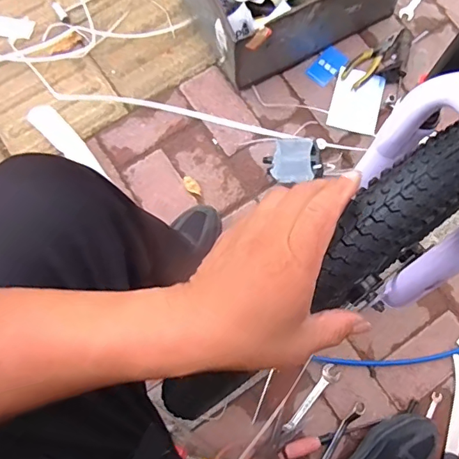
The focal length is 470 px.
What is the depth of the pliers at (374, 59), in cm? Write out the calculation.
Edge pixels: (342, 79), (402, 31)
Physical size across the line of sight ~ 16.5 cm
Size in the image = sqrt((402 - 342)**2 + (79 - 31)**2) = 77 px
Distance = focal length * physical size / size in the image = 470 * 16.5 / 77 = 100.7 cm
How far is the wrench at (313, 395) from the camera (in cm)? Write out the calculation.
Edge pixels: (334, 364), (287, 432)
Physical size across the line of sight ~ 15.1 cm
Size in the image = sqrt((334 - 287)**2 + (432 - 364)**2) = 83 px
Distance = focal length * physical size / size in the image = 470 * 15.1 / 83 = 85.5 cm
